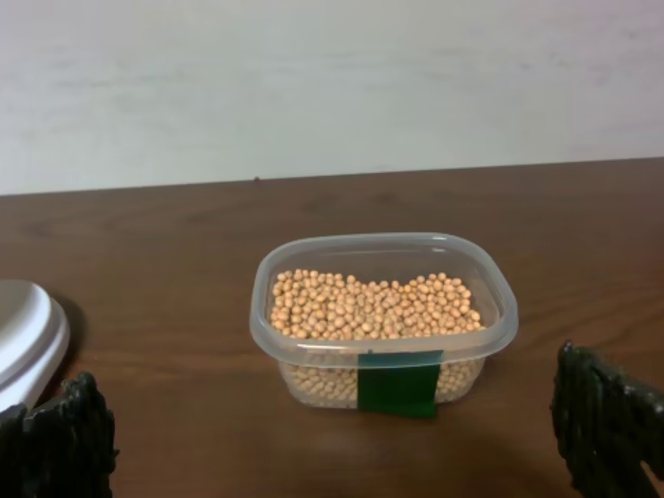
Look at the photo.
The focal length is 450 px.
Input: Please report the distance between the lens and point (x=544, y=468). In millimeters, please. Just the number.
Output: 257
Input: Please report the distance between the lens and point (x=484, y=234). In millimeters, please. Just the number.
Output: 476
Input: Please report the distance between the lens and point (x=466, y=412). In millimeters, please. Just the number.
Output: 291
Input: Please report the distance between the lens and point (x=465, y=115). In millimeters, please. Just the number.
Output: 584
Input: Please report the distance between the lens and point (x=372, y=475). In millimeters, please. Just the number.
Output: 256
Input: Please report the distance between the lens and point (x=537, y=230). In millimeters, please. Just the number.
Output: 482
